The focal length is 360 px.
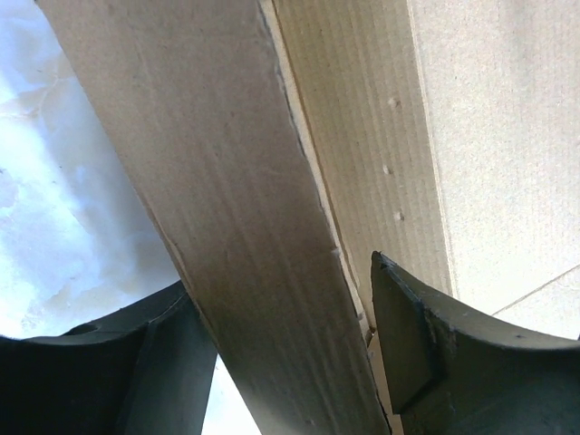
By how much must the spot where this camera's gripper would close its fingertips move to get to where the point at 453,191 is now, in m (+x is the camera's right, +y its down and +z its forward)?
(0.068, -0.031, 0.004)

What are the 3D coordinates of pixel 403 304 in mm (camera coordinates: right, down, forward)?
(31, 24, 100)

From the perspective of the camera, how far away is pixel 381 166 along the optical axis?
147 millimetres

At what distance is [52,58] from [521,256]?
0.211m

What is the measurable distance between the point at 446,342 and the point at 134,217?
110 mm

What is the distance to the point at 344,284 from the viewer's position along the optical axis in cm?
8.5

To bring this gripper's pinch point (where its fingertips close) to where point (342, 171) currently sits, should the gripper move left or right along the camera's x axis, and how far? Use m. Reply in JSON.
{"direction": "right", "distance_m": 0.019}

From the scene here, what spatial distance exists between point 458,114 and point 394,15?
0.154 ft

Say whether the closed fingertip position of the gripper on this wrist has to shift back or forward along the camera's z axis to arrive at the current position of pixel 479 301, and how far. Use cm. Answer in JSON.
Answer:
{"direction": "forward", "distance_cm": 2.6}

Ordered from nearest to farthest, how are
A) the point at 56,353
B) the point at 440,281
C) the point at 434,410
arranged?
1. the point at 56,353
2. the point at 434,410
3. the point at 440,281

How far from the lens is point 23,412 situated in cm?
4.5

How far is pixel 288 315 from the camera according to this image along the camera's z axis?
0.290 ft

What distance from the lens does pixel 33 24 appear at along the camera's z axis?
105 mm

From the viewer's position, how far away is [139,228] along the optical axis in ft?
0.433

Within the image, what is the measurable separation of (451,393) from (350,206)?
9.4 centimetres

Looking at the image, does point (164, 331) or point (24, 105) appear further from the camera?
point (24, 105)

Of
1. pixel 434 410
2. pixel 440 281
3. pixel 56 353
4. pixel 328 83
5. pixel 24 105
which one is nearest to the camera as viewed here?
pixel 56 353

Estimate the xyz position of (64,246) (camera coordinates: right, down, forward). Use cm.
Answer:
(-8.0, 1.0, 12.2)

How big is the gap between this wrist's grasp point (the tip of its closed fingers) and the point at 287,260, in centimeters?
6.7

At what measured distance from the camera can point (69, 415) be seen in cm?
5.4

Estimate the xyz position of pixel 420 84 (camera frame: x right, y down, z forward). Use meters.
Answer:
(0.049, -0.052, 0.138)

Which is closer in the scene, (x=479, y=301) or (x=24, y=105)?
(x=24, y=105)

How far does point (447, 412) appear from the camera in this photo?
0.072 meters

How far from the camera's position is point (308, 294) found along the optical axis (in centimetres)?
8.5

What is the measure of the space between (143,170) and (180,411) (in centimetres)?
6.3

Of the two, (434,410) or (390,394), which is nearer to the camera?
(434,410)
